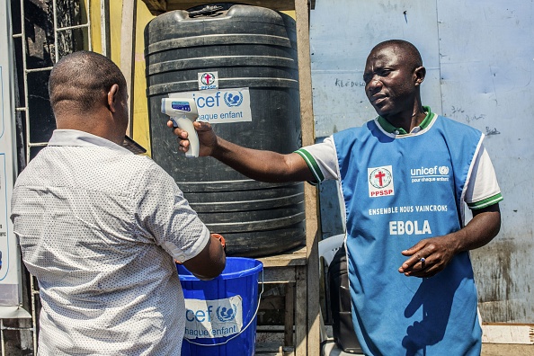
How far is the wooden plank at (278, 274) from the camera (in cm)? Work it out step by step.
Edges: (263, 275), (296, 275)
True size: about 17.6 cm
Size in the image = 296 - 263 = 33 px
Focal length: about 570 px
Distance = focal length * true size / size in the image = 570 * 17.6 / 33 = 304.0 cm
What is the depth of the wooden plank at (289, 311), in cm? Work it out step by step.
Edges: (289, 283), (288, 346)
True size: about 38.2 cm
Size in the image = sqrt((289 - 288)^2 + (346 - 283)^2) = 63 px
Distance = focal length * true size / size in the image = 570 * 38.2 / 63 = 345.6 cm
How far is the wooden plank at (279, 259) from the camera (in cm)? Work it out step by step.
Edges: (256, 259), (305, 246)
True size: about 27.2 cm
Size in the image = sqrt((305 - 256)^2 + (259 - 246)^2) = 51 px
Distance = focal length * true size / size in the image = 570 * 27.2 / 51 = 304.0 cm
